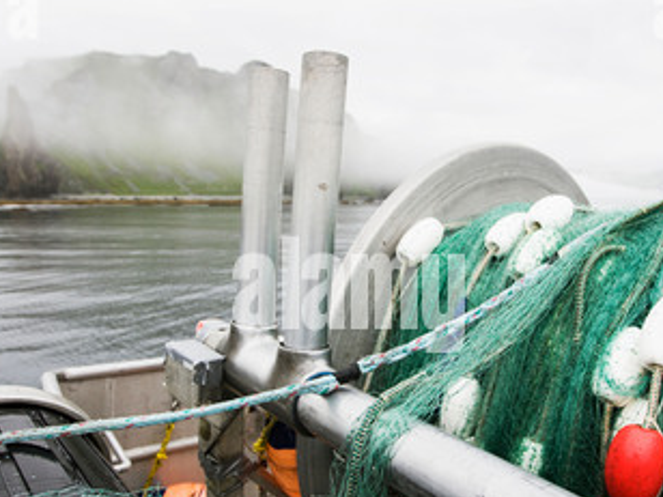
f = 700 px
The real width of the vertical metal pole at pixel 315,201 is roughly 0.3 ft.
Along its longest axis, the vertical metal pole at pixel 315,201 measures 2.1 ft.
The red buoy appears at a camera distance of 3.8 ft.
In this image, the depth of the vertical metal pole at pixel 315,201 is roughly 4.9 ft.
